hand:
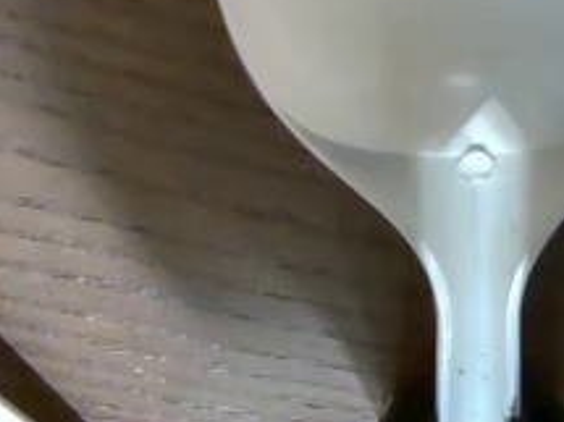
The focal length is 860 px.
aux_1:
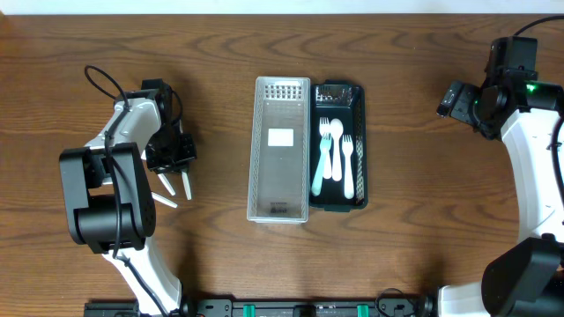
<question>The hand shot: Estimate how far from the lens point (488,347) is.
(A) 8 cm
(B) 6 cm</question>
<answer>(A)</answer>
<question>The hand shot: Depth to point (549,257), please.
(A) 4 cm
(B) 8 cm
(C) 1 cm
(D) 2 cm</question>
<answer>(B)</answer>
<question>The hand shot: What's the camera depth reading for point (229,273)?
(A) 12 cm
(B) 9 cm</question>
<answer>(B)</answer>
